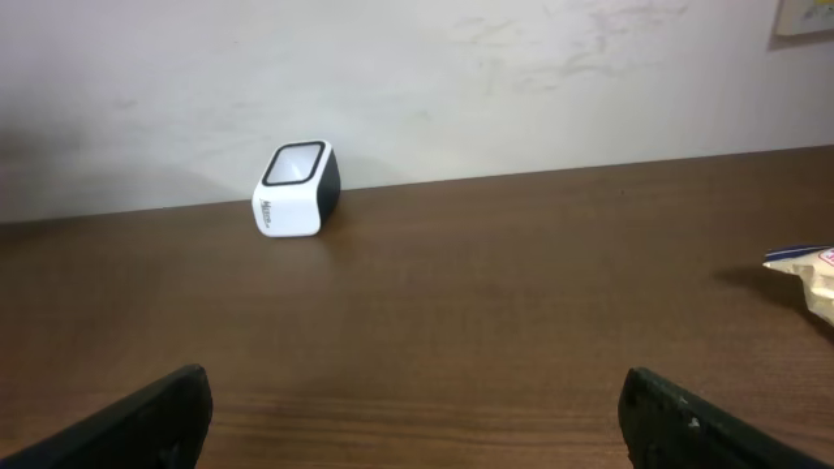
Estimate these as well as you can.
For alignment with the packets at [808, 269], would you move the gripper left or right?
right
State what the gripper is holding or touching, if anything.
Nothing
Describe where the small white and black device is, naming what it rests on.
On the brown table, next to the wall
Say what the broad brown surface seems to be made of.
It seems to be made of dark brown wood or a wood-look laminate.
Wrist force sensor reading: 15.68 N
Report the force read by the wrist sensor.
15.68 N
